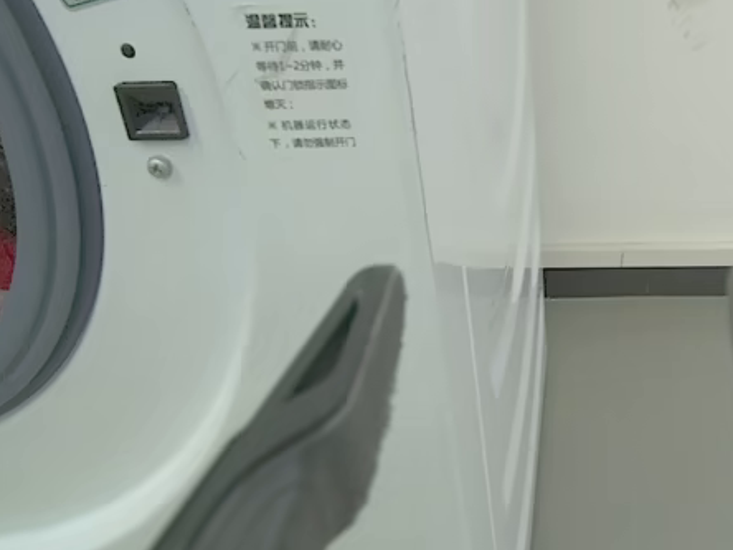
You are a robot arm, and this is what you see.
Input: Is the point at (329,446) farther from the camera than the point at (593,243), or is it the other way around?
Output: The point at (593,243).
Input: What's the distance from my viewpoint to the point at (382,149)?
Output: ~28.8 centimeters.
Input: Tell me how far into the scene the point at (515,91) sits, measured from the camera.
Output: ~62.5 centimeters.
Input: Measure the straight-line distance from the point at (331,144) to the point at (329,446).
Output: ~21.4 centimeters.
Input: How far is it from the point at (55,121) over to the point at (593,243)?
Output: ~73.9 centimeters.
